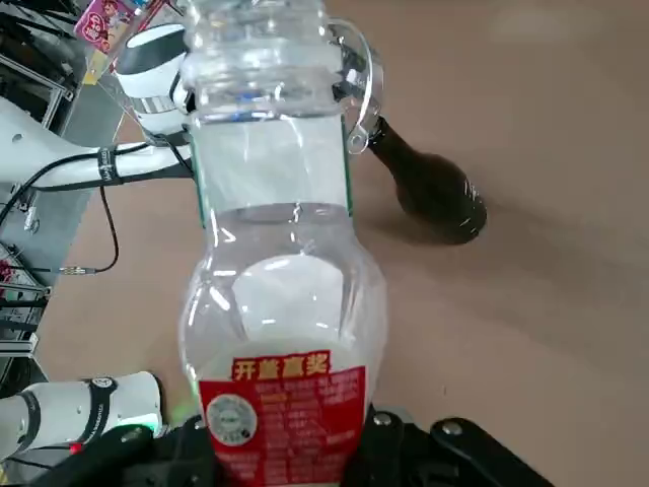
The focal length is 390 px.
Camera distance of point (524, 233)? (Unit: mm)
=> ~534mm
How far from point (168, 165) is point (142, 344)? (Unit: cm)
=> ~59.7cm
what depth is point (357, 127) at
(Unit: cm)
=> ~32.2cm
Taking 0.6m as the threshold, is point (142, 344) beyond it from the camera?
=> yes
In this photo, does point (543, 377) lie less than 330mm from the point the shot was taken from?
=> no
